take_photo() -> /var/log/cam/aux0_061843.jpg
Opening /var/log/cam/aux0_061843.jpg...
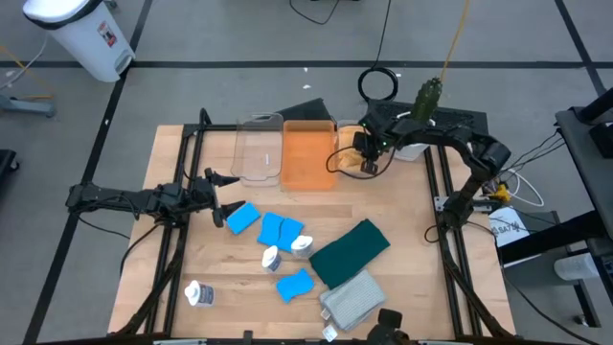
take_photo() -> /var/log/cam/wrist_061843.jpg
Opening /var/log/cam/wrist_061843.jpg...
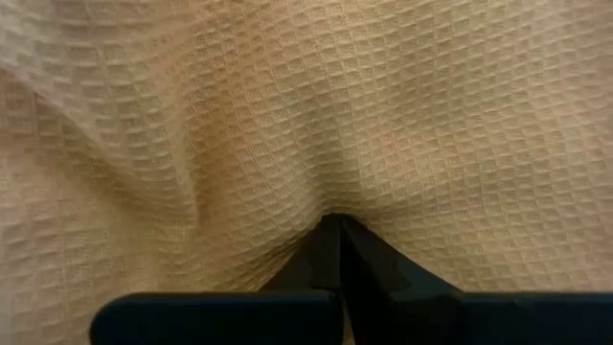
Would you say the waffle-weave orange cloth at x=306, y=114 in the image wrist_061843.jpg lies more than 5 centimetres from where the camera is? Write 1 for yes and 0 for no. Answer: 1
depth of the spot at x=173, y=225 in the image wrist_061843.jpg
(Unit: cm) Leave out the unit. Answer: 10.7
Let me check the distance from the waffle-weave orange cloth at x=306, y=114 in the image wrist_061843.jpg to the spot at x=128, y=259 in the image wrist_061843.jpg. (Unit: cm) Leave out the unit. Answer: 7.5
